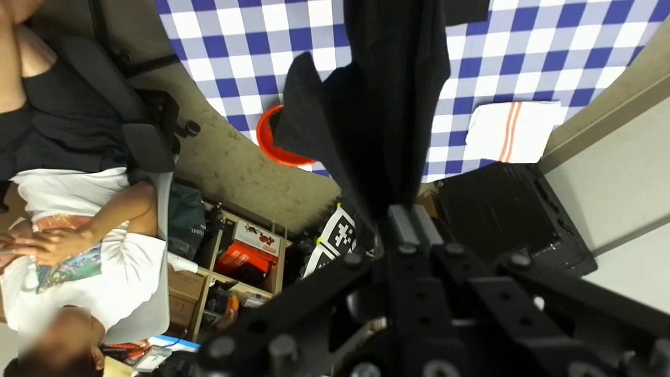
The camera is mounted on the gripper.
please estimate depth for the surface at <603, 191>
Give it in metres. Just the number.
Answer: 1.61
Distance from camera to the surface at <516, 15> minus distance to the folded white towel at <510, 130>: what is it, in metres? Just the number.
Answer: -0.18
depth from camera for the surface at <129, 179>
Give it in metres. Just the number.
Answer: 1.12
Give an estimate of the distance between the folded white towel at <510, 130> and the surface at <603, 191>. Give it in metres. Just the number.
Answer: 1.03
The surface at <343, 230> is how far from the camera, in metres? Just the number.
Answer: 2.22
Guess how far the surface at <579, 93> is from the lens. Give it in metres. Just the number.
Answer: 0.83
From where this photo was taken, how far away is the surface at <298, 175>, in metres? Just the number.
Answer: 2.16
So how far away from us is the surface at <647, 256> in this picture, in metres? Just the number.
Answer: 1.37
